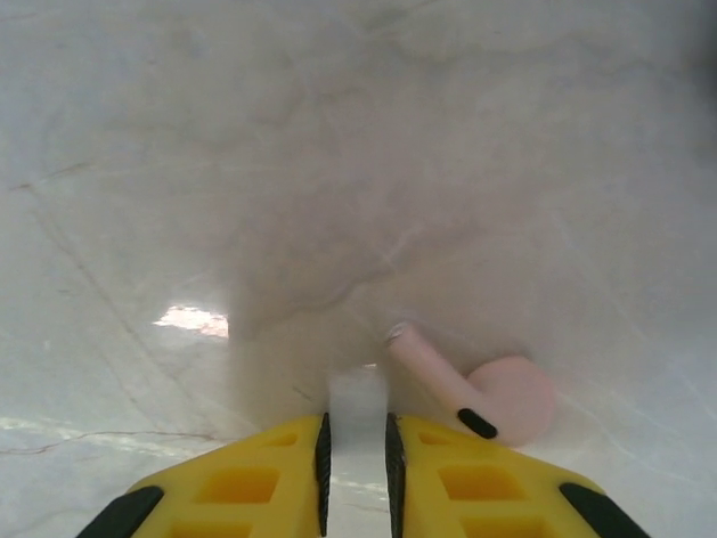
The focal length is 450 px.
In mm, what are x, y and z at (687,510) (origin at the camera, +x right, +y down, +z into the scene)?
(76, 55, 104)

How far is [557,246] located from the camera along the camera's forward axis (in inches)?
3.06

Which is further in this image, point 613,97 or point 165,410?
point 165,410

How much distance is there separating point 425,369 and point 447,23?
0.06 metres

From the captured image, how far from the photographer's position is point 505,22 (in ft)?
0.21

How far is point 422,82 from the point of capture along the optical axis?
67 mm

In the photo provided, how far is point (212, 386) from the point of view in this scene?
88 millimetres

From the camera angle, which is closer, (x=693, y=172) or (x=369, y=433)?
(x=693, y=172)

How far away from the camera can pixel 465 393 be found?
87 mm

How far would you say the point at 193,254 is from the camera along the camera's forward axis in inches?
3.04

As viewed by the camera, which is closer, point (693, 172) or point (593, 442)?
point (693, 172)

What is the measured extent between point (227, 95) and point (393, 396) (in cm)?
6.2

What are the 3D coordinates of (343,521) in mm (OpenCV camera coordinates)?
(-3, 59, 104)

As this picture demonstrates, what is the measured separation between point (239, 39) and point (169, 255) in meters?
0.04

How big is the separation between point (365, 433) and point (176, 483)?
0.04 m

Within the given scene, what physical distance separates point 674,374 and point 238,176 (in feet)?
0.30

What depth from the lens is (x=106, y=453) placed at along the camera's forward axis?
9.5 cm

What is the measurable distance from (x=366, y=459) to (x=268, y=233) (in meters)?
0.05

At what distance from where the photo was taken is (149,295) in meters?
0.08

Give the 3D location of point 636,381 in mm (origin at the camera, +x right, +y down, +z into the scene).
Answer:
(55, 22, 89)

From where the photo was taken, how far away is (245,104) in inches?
2.67
